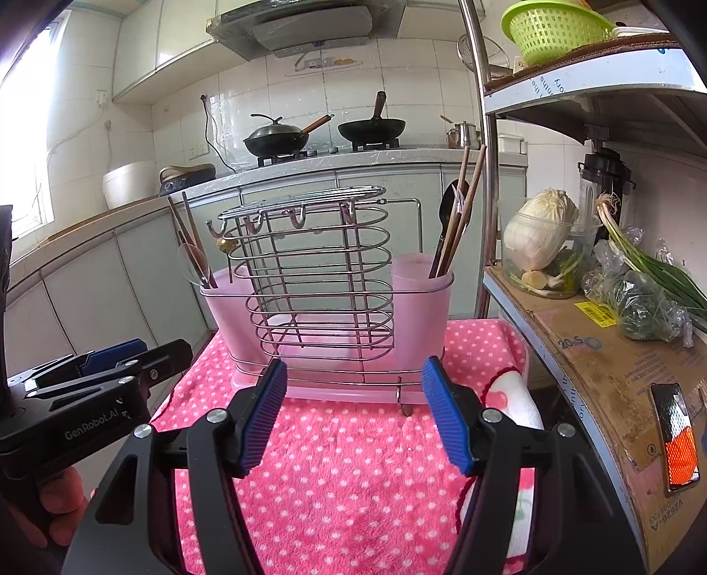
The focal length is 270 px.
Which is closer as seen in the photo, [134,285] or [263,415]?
[263,415]

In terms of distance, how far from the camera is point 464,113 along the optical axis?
48.65 inches

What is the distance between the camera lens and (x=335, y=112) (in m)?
1.29

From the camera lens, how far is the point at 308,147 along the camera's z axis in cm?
138.9

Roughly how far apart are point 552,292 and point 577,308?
2.37 inches

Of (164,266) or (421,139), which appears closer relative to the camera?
(164,266)

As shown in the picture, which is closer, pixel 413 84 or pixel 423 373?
pixel 423 373

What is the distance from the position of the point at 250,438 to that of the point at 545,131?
1.13 metres

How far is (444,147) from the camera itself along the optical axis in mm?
1342

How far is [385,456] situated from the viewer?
0.24m

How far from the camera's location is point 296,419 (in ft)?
0.98

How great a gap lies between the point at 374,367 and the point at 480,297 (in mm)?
432

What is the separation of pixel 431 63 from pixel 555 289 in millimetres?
1490

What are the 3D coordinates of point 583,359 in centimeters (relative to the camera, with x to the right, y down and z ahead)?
(31.1, 9.3, 26.4)

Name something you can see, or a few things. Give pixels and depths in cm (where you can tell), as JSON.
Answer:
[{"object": "cabbage", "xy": [538, 235], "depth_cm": 38.9}, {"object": "green basket", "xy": [557, 26]}]

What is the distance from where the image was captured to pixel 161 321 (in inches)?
36.83

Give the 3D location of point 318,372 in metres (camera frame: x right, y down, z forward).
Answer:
(-0.045, 0.100, 0.323)

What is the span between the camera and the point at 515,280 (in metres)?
0.47
